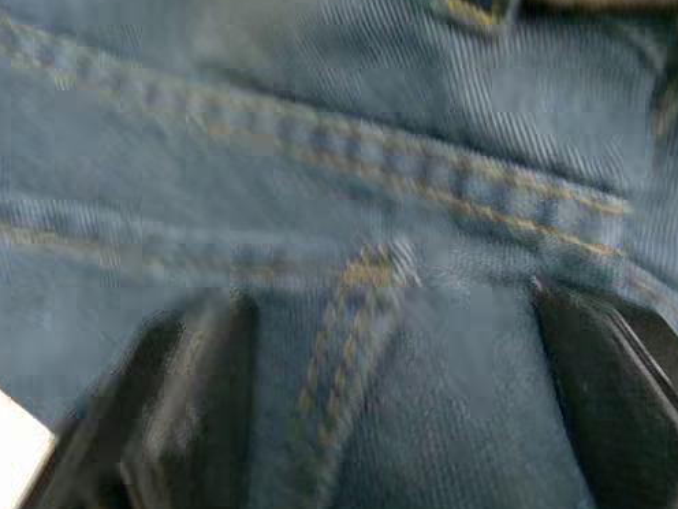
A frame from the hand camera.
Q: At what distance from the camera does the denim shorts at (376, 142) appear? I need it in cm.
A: Approximately 10.1 centimetres.
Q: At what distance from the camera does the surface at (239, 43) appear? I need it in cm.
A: Approximately 11.1 centimetres.
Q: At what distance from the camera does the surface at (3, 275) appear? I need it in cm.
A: Approximately 11.1 centimetres.
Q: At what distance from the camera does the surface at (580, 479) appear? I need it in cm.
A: Approximately 8.2 centimetres.
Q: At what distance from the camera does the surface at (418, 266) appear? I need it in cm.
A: Approximately 9.7 centimetres.
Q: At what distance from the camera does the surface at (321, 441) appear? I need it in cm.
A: Approximately 9.0 centimetres.
